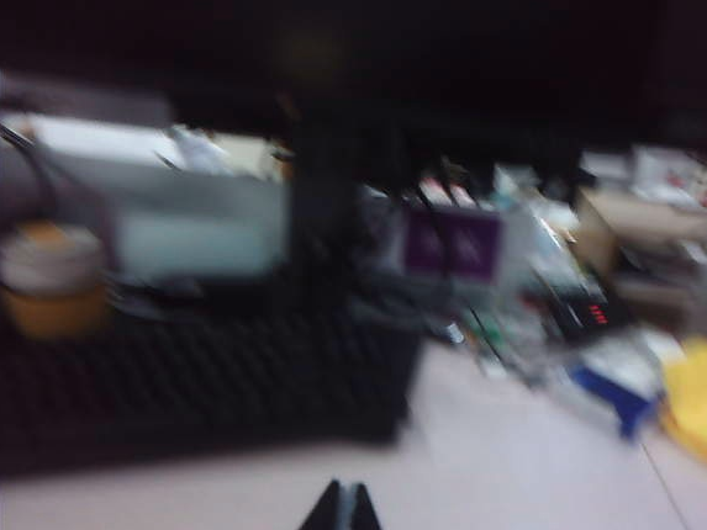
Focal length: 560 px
<question>Which way must you shift to be aligned with the black keyboard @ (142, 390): left or right?</question>
<answer>left</answer>
<question>Depth estimate for the black keyboard, please. (Unit: cm) No need to be exact.</question>
<answer>46 cm</answer>
